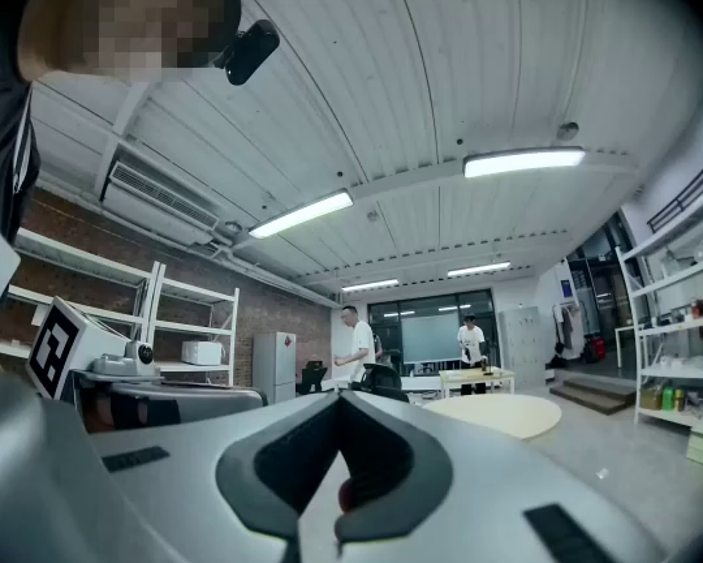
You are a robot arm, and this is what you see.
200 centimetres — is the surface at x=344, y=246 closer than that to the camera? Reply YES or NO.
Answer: NO
